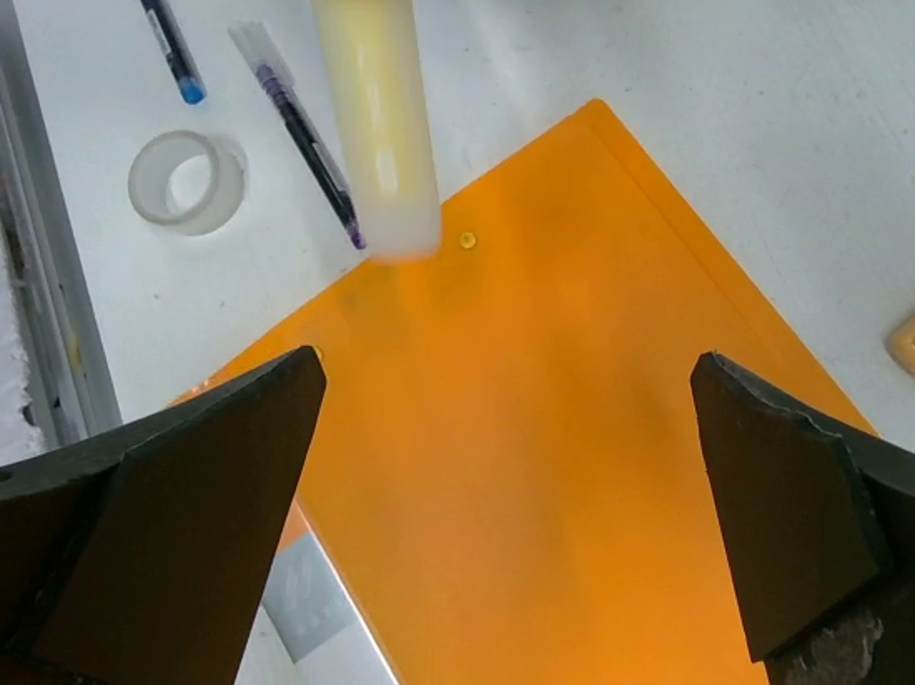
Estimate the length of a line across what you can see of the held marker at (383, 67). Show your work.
Real span: about 2.4 cm
Opposite edges: (330, 78), (419, 60)
Span in the image = sqrt((419 - 330)^2 + (78 - 60)^2) = 91 px
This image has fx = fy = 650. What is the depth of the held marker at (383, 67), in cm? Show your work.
Distance = focal length * real span / span in the image = 650 * 2.4 / 91 = 17.1 cm
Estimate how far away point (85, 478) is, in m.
0.076
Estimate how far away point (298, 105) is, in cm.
33.0
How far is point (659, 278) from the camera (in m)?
0.281
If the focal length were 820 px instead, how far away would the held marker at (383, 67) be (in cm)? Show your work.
Distance = focal length * real span / span in the image = 820 * 2.4 / 91 = 21.6 cm
